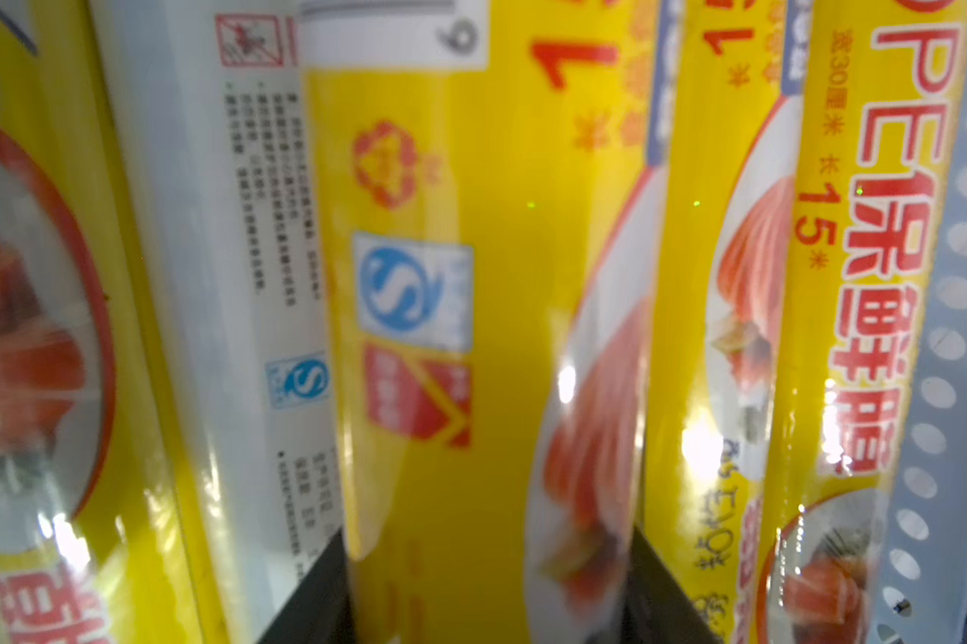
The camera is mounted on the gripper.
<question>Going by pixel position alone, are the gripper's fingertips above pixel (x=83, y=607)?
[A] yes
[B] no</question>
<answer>A</answer>
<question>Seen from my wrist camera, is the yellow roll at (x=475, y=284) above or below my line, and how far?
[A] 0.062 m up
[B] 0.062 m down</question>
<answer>A</answer>
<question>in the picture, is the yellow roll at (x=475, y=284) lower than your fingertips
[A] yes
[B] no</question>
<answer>B</answer>
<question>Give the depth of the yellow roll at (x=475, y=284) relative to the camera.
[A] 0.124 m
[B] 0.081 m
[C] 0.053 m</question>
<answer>C</answer>
